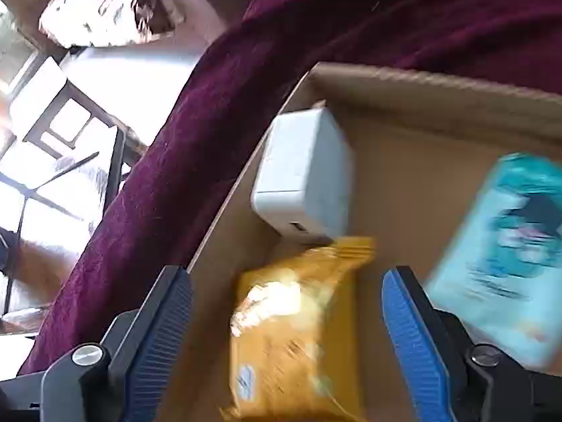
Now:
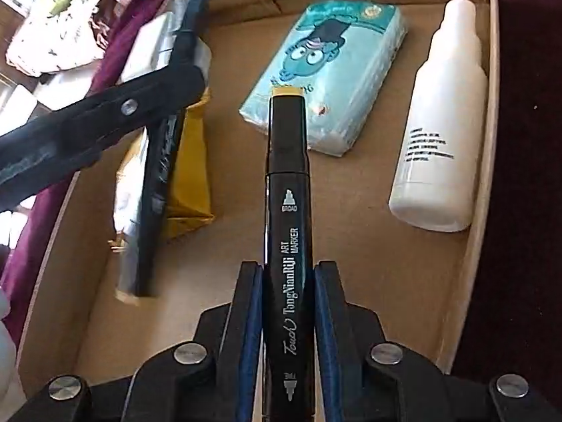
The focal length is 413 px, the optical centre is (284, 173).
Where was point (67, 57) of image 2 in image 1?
[102, 35]
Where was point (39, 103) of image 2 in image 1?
[68, 81]
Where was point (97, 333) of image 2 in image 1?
out of view
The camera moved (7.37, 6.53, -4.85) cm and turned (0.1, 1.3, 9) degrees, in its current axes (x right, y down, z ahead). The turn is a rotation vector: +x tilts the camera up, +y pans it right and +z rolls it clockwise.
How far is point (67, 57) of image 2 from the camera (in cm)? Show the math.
Same point in image 1: (102, 35)
Lens distortion: too large to triangulate
Depth by eye ≈ 174.0 cm
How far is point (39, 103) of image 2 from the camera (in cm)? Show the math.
Same point in image 1: (68, 81)
Lens distortion: too large to triangulate
Depth by eye ≈ 124.9 cm
